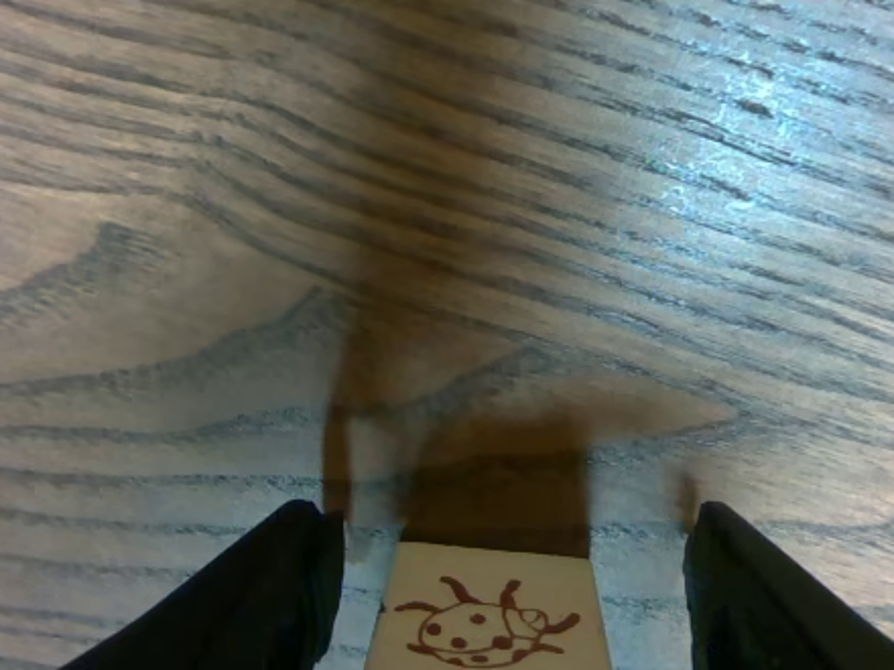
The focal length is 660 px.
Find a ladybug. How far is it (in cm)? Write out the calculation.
Location: (474, 632)
Endpoints: (423, 620), (569, 628)
Span in the image = sqrt((569 - 423)**2 + (628 - 620)**2) = 146 px
Actual span ~ 1.9 cm
Depth = focal length * actual span / span in the image = 660 * 1.9 / 146 = 8.6 cm
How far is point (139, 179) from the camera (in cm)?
9.1
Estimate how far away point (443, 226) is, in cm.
9.1
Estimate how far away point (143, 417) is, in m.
0.100
